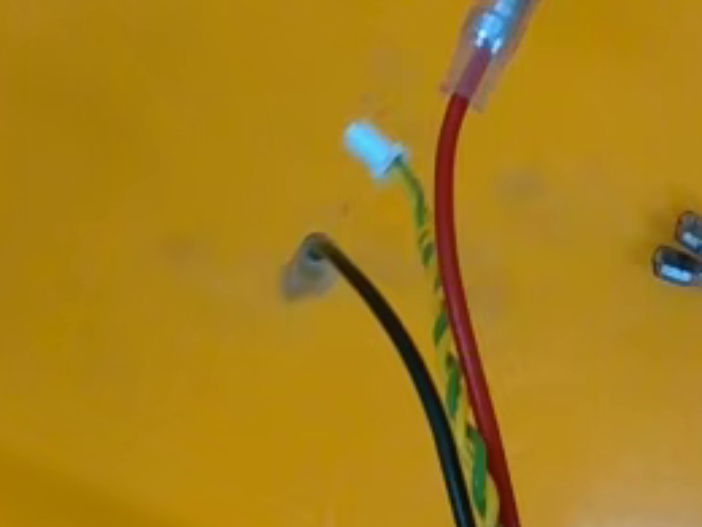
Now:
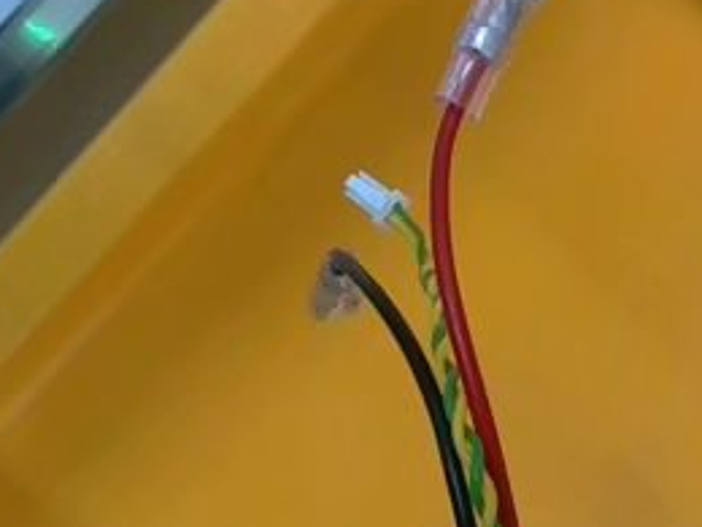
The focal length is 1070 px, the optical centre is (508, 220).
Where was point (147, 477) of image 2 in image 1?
out of view
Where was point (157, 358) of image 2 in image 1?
out of view
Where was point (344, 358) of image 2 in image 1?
out of view
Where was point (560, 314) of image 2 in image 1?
out of view
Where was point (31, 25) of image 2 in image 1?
out of view
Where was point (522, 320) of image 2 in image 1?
out of view
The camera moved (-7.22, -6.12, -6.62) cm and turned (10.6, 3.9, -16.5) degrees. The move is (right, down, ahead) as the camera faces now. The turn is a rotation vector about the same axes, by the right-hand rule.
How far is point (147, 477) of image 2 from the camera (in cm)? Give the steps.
Same point in image 1: out of view, so can't triangulate
Depth ≈ 28.2 cm
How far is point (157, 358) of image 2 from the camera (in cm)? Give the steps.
Same point in image 1: out of view, so can't triangulate
Depth ≈ 27.6 cm
